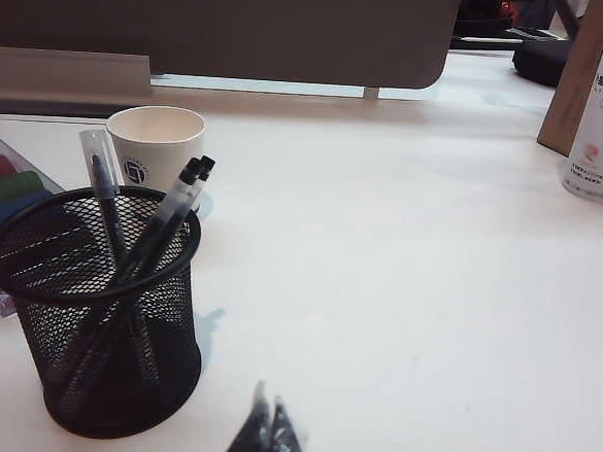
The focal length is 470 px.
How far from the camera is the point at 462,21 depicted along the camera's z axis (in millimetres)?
1094

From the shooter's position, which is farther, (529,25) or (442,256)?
(529,25)

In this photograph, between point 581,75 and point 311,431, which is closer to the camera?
point 311,431

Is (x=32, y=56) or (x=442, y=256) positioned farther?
(x=32, y=56)

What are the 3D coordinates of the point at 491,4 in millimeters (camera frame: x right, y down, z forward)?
(447, -522, 1103)

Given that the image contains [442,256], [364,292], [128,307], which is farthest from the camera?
[442,256]

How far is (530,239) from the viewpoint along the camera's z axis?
0.42 m

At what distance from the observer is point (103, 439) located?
0.24m

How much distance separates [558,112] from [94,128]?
1.864 ft

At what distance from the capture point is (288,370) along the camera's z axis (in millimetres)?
281

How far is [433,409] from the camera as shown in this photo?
26.4cm

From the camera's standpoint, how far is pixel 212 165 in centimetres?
23.2

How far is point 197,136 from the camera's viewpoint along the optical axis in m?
0.35

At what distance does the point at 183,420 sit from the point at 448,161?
425mm

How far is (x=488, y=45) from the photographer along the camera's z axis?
1.09 m

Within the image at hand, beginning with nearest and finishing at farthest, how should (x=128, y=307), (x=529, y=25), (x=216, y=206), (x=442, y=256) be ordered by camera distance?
(x=128, y=307), (x=442, y=256), (x=216, y=206), (x=529, y=25)

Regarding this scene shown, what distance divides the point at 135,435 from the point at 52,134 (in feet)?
1.34

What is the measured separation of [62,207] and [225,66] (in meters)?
0.48

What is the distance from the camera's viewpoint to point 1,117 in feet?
1.84

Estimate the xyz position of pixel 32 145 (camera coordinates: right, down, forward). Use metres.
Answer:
(-0.285, -0.085, 0.507)

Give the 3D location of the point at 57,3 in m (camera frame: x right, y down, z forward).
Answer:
(-0.314, -0.287, 0.616)

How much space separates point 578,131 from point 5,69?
70.2cm

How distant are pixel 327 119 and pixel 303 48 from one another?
0.11 m
